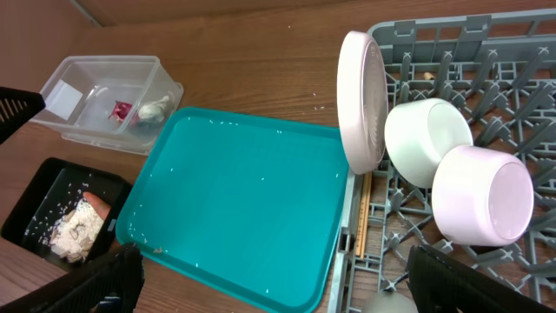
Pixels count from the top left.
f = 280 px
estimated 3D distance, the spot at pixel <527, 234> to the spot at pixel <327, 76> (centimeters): 39.0
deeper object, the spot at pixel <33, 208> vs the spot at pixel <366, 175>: spot at pixel <33, 208>
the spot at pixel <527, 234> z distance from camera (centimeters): 34.8
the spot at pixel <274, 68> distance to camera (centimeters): 60.7
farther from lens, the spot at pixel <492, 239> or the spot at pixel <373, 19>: spot at pixel <373, 19>
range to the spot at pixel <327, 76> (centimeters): 55.5
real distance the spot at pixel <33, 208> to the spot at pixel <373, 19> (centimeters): 84.7
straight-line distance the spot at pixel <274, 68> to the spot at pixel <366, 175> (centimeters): 31.7
